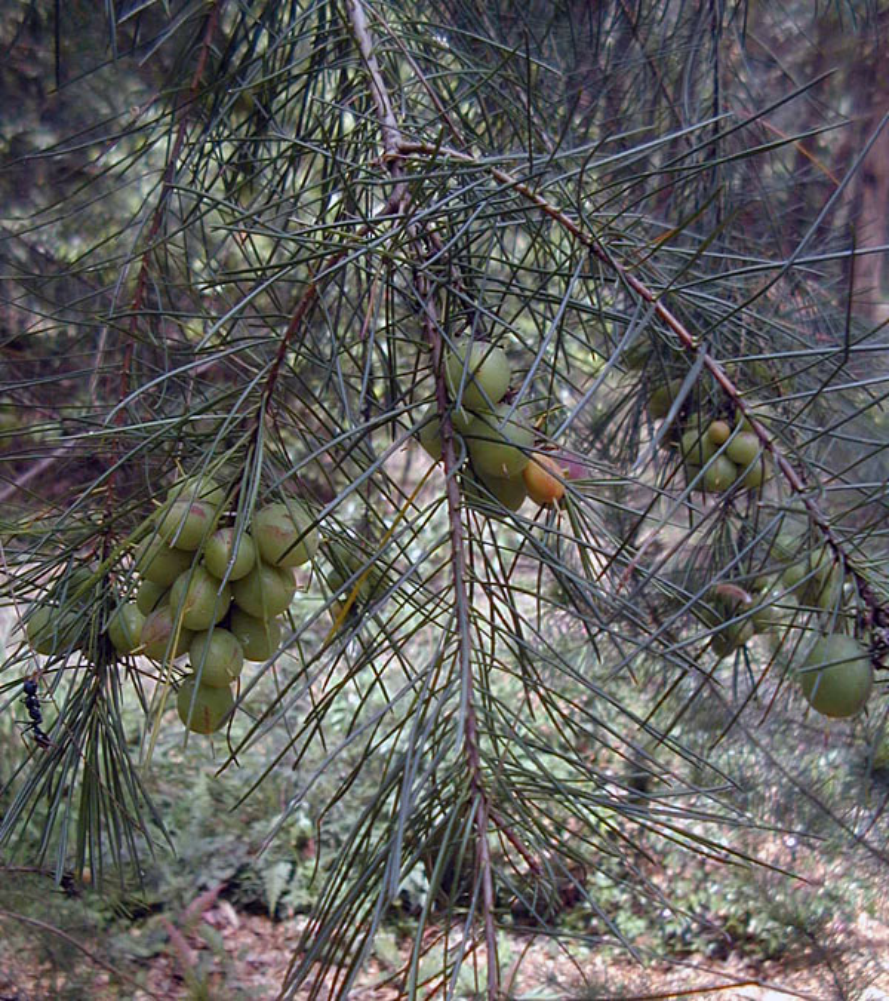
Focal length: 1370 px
**Question:** How long would the hanging fruit bunch @ (194, 595) be if I held it up to a ruler in millimeters? Return JSON.
**Answer:** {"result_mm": 52}

**Question:** How long would the reddish brown stem @ (688, 347) be if I held it up to a ruler in millimeters? Return JSON.
**Answer:** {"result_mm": 117}

**Question:** Say the depth of the orange-tinged fruit @ (285, 534). I need it in millimeters. Return JSON.
**Answer:** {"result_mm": 236}

**Question:** Edge to edge, how wide is the green fruit @ (837, 676) in millimeters? Return JSON.
**Answer:** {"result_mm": 13}

